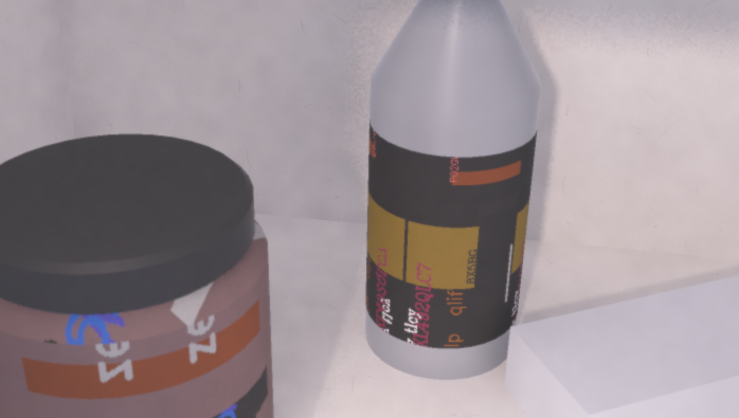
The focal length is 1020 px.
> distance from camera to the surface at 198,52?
~47.6 cm
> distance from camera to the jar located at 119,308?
~24.6 cm
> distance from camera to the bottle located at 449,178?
~35.6 cm
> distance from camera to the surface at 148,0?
~46.8 cm
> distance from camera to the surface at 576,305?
~44.6 cm
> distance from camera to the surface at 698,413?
~36.0 cm
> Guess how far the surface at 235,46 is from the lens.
~47.2 cm
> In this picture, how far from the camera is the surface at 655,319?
~38.9 cm
